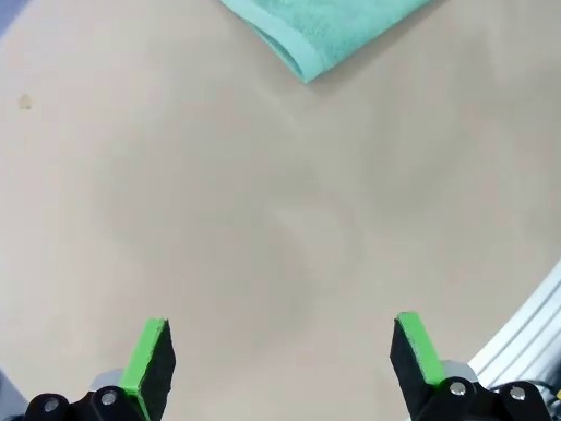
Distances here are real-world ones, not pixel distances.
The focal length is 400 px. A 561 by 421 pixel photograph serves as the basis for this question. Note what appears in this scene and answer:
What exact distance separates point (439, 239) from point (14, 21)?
498mm

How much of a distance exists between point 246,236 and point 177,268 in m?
0.07

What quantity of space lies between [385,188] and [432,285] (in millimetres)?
95

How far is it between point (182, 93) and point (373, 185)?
0.18 m

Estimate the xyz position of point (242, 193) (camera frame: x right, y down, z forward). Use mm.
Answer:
(-32, -14, 332)

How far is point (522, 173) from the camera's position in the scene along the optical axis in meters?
0.32

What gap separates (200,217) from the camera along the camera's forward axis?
0.33m

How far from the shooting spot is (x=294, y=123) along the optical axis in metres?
0.33

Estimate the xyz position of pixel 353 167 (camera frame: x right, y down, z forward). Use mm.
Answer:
(61, -36, 326)

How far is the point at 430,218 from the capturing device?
32.4cm

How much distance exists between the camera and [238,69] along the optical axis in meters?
0.33

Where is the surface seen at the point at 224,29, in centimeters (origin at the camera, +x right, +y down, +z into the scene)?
(-5.1, -16.2, 32.8)

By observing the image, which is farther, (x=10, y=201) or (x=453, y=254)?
(x=10, y=201)

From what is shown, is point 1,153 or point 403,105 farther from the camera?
point 1,153

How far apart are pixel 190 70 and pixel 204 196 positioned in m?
0.11

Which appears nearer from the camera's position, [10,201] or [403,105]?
[403,105]

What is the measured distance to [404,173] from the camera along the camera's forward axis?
12.75 inches

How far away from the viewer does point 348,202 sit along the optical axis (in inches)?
12.88

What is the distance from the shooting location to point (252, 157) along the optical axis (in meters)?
0.33

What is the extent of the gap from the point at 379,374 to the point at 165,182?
0.839 ft

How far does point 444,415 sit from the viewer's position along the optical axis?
3.38 inches
